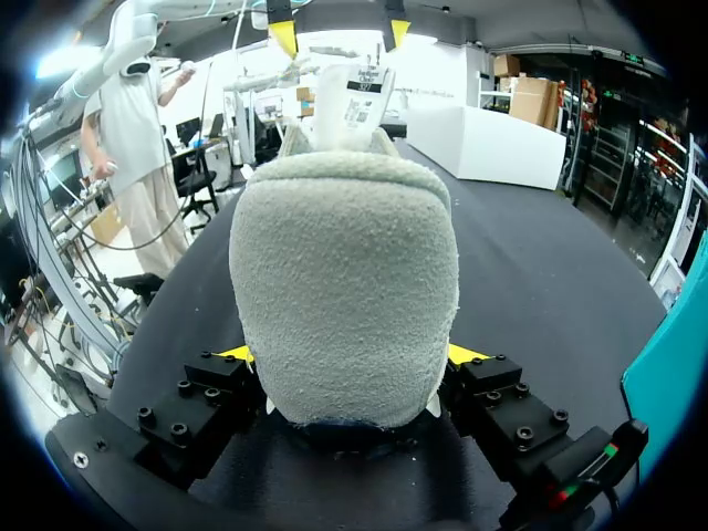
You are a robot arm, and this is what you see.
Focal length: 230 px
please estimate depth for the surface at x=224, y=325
That's 0.148 m.
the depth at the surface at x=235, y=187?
Its depth is about 1.703 m.
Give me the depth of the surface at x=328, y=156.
Around 0.052 m.
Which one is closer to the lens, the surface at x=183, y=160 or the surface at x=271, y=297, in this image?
The surface at x=271, y=297 is nearer the lens.
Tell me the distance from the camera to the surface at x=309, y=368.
The camera is 0.061 m from the surface at x=309, y=368.
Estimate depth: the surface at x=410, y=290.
About 0.056 m.
